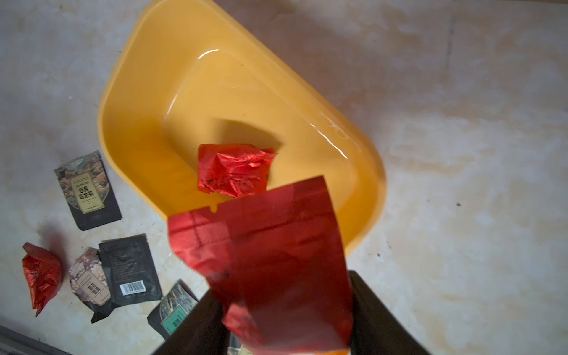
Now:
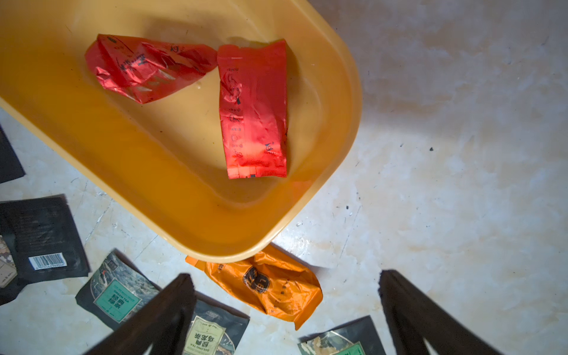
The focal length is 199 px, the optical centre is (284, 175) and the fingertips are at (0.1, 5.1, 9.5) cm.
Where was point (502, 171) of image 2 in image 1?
[536, 226]
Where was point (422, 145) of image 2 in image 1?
[449, 200]
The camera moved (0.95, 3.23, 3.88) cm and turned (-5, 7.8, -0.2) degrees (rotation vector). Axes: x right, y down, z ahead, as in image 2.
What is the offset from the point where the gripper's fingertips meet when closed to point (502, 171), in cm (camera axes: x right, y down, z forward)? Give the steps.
Match in image 1: (536, 226)
Lens distortion: small, but non-square pixels can throw off triangulation
Depth by eye ≈ 18.7 cm
Right of the camera = (x - centre x) * depth / focal length = (502 - 284) * 18.7 / 199 = 20.5 cm
Down from the camera = (y - centre y) * depth / focal length = (171 - 175) * 18.7 / 199 = -0.4 cm
Offset = (right, down, depth) - fingertips = (20.5, -0.4, 18.7) - (0.1, 5.1, 9.5) = (20.4, -5.5, 9.2) cm
Would closing now pinch that exact spot? no
